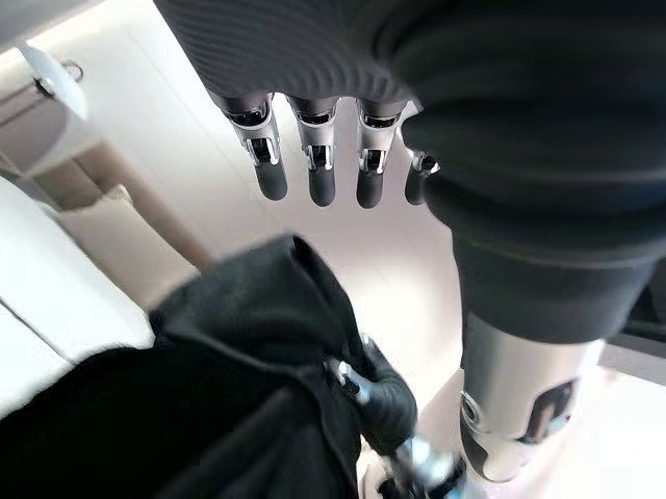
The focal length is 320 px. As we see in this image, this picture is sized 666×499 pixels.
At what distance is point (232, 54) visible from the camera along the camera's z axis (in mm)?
78

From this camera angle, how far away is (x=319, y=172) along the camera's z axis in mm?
176

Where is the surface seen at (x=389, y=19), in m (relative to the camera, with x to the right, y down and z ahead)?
(0.009, -0.043, 0.057)

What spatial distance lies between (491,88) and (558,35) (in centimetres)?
1.1

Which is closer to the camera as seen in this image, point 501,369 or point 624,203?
point 624,203

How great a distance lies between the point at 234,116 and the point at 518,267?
0.374 ft

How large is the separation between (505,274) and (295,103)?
107 mm

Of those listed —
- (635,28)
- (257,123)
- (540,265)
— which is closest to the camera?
(635,28)

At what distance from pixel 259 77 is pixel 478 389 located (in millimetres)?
100

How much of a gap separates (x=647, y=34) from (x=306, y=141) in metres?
0.136

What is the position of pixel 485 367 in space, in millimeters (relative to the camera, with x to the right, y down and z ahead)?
(36, 25, 81)

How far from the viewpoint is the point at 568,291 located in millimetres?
62

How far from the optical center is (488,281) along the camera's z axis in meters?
0.069

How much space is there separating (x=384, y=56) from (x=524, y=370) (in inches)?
2.92

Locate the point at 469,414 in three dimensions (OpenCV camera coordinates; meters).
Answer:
(0.038, 0.043, 0.096)

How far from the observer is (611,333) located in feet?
0.223

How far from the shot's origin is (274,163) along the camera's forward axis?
0.169 m

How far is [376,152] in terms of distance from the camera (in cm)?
15.6

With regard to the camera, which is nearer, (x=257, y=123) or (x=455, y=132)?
(x=455, y=132)

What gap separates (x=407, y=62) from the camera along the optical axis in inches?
2.39

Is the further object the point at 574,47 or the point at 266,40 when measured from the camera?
the point at 266,40

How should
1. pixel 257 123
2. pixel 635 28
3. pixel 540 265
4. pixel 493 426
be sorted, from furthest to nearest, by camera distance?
pixel 257 123 > pixel 493 426 > pixel 540 265 > pixel 635 28

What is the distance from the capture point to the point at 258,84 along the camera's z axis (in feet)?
0.291
